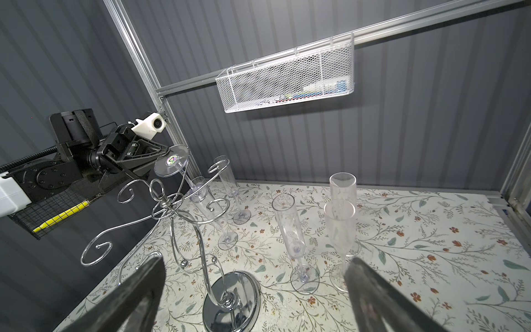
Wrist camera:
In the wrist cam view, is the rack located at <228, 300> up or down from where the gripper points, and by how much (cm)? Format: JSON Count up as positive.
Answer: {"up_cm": -39.8}
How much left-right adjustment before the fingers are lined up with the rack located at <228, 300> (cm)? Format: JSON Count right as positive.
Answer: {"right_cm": -6.3}
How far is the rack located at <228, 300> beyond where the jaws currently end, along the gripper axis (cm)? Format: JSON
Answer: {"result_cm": 20.1}
